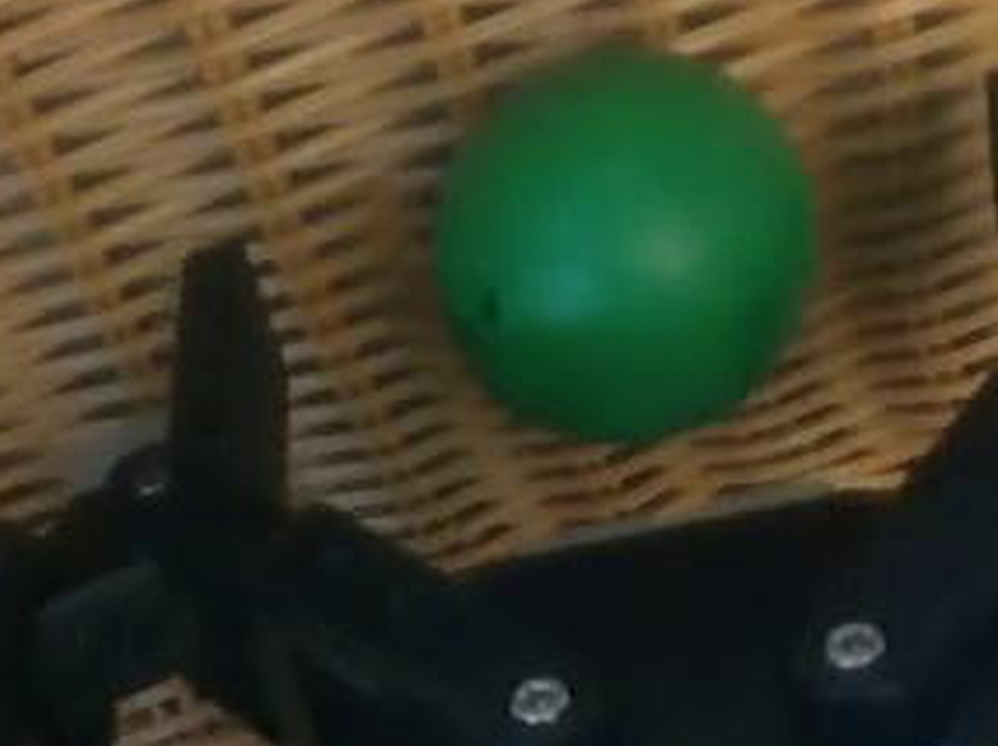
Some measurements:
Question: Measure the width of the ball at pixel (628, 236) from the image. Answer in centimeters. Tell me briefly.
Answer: In reality, the ball at pixel (628, 236) is 4.3 centimeters wide.

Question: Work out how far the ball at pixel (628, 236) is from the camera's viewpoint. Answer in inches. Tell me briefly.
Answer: In camera coordinates, the ball at pixel (628, 236) has a depth of 9.3 inches.

